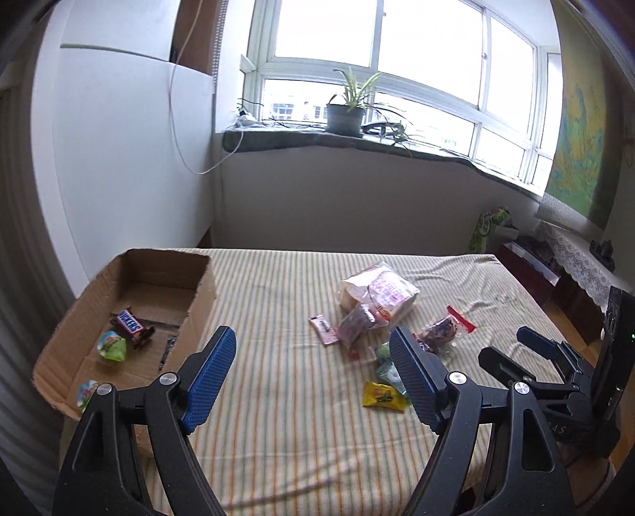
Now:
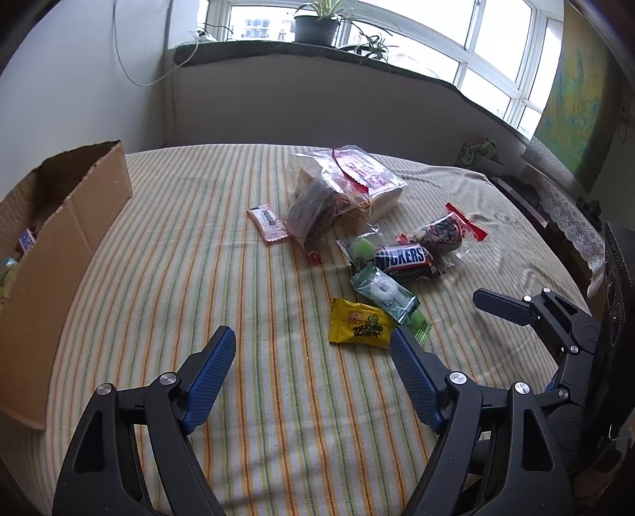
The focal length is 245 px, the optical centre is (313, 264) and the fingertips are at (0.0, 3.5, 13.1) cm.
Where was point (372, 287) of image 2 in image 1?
[388, 374]
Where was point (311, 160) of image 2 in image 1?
[352, 284]
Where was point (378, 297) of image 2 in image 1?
[391, 380]
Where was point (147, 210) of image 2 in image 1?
[234, 311]
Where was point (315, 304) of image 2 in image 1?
[355, 384]
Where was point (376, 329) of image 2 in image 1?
[389, 398]
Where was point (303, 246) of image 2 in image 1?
[348, 349]
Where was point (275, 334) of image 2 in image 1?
[332, 401]
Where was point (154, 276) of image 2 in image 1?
[254, 366]
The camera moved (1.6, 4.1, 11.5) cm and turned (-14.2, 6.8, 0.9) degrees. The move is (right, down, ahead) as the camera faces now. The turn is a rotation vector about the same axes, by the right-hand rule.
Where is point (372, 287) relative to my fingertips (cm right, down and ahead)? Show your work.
Match in image 1: (388, 374)
Lens distortion: too large to triangulate
Depth by eye ≈ 15.2 cm
Right of the camera ≈ 3.8 cm
Down from the camera ≈ 1.5 cm
From the fingertips = (right, down, depth) − fingertips = (3.8, 1.5, 15.2) − (0.0, 3.5, 13.1) = (3.8, -2.0, 2.1) cm
Between the fingers? no
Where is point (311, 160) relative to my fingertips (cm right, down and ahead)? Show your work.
Match in image 1: (352, 284)
Lens distortion: too large to triangulate
Depth by eye ≈ 20.5 cm
Right of the camera ≈ -0.2 cm
Down from the camera ≈ -9.3 cm
From the fingertips = (right, down, depth) − fingertips = (-0.2, -9.3, 20.5) − (0.0, 3.5, 13.1) = (-0.2, -12.8, 7.4) cm
Between the fingers? no
